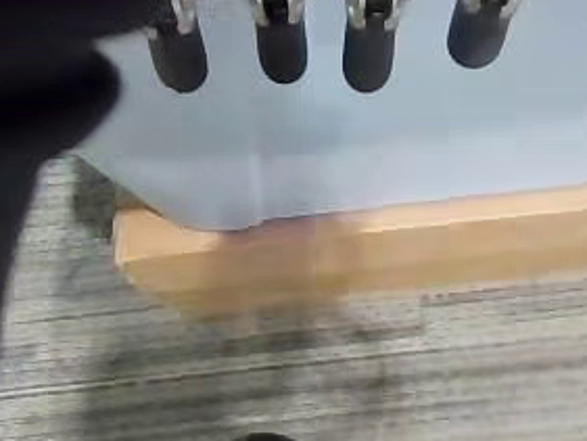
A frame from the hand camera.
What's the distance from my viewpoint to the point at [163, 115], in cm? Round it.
It's 28 centimeters away.

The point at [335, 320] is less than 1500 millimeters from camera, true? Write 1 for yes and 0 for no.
1

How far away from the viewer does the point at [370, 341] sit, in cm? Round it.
61 centimeters from the camera.

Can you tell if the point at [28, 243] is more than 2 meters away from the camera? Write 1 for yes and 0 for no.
0

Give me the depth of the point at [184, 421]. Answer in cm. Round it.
Its depth is about 60 centimeters.

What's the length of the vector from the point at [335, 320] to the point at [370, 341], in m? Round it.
That's roughly 0.04 meters.

